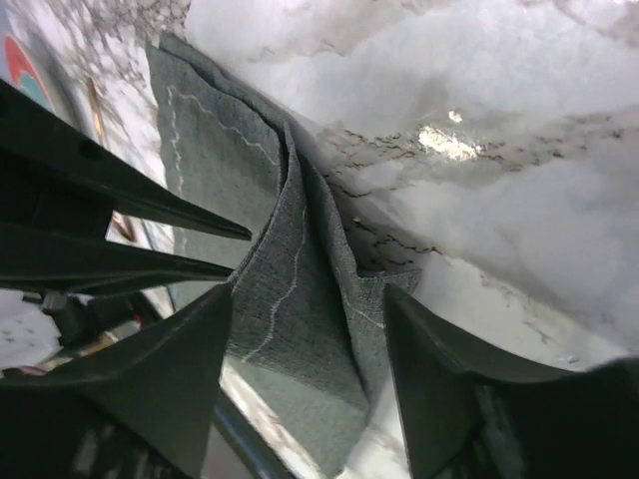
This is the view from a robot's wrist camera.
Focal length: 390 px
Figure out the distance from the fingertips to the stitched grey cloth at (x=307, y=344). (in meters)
0.049 m.
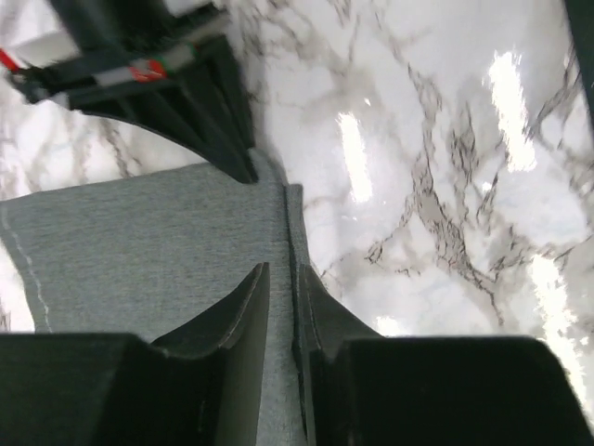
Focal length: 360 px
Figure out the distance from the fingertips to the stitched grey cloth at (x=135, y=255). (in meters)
0.173 m.
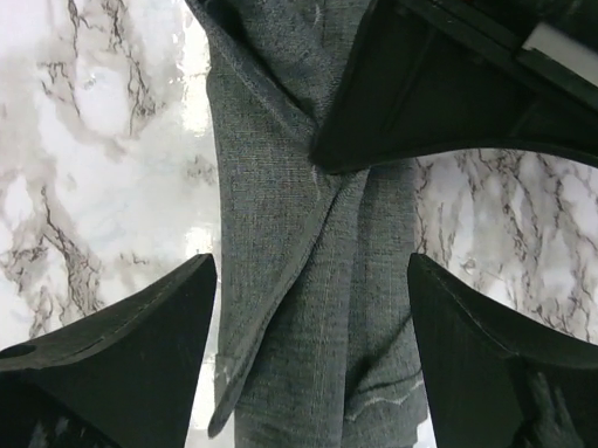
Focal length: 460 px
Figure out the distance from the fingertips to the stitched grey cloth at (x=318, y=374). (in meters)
0.065 m.
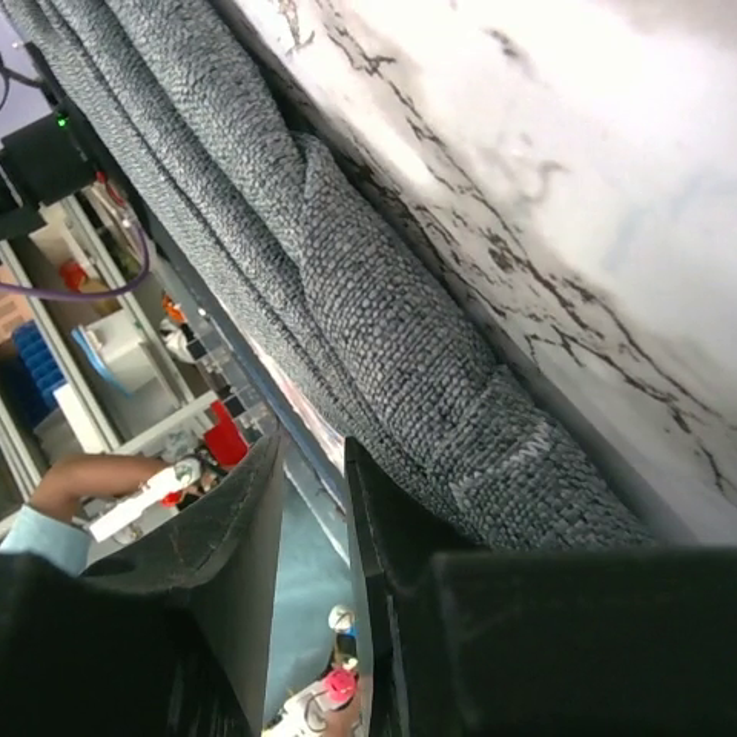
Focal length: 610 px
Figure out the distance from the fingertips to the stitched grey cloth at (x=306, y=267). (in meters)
0.073 m.
